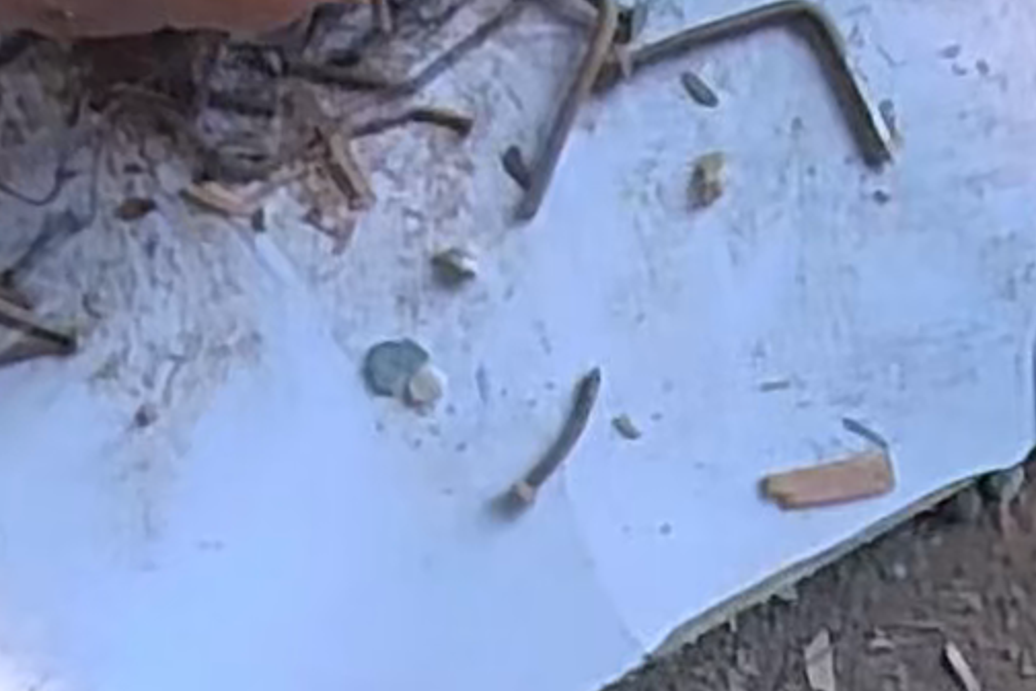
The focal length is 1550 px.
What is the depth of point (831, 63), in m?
0.31
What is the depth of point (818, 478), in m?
0.31
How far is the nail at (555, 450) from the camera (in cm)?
32.0
